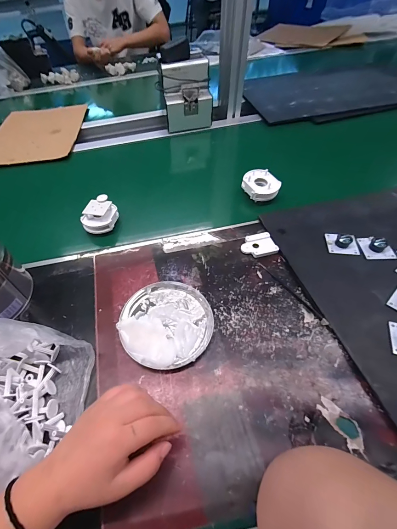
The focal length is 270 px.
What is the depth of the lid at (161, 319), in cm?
37.0
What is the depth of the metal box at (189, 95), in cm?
72.1
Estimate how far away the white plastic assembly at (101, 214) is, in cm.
50.6
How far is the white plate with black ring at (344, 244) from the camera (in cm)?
42.8
